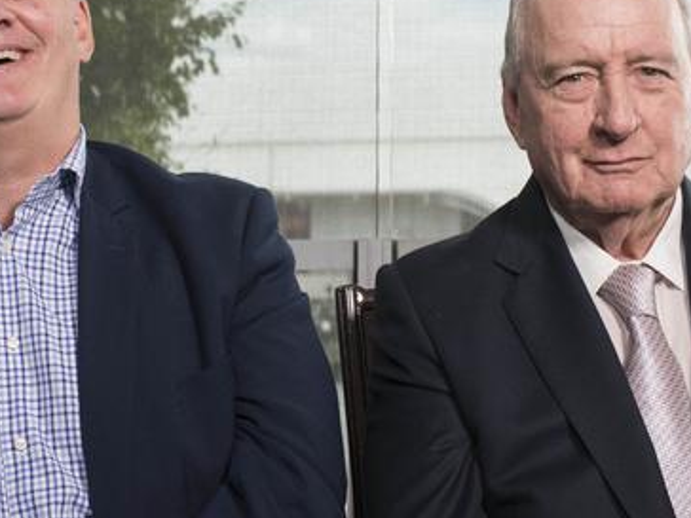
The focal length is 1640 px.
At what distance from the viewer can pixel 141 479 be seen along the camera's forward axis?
2.46 metres

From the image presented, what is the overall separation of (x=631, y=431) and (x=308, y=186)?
179cm

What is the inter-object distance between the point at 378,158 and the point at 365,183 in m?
0.07

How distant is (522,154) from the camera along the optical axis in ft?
13.0

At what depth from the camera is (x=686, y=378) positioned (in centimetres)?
247

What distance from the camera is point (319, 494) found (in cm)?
249

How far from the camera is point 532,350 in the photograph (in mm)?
2436

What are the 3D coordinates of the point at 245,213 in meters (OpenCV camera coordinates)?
(-0.16, -0.07, 2.67)

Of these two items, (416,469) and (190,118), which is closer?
(416,469)

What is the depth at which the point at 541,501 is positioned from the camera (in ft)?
7.78

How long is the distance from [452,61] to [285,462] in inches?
68.9

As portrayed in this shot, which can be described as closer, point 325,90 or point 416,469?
point 416,469

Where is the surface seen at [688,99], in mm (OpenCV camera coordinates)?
(522, -243, 2525)

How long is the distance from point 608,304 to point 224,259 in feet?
1.98

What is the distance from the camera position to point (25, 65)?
2.61m

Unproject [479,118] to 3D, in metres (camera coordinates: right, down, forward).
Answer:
(0.32, -0.34, 4.01)

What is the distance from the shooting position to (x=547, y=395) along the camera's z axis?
2420mm

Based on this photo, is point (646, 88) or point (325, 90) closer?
point (646, 88)

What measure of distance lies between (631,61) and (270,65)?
5.62 feet

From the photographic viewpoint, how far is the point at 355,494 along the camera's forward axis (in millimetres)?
2803

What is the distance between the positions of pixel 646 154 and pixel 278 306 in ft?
2.04
